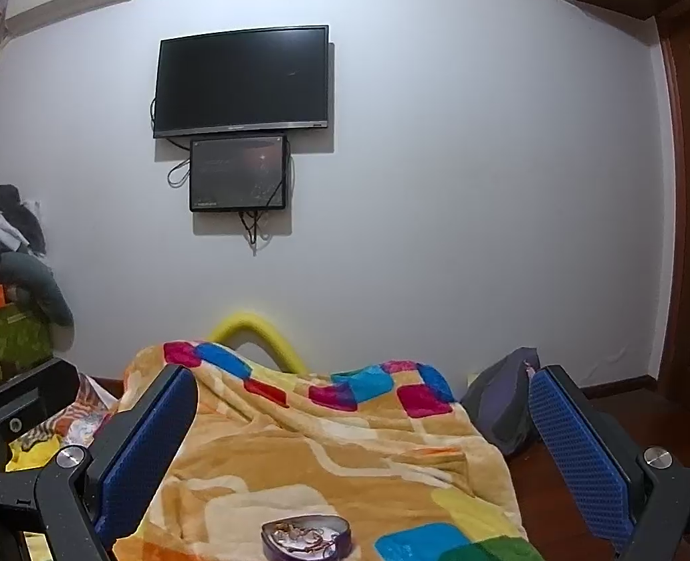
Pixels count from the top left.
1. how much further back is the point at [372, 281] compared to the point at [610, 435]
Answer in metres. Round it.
1.6
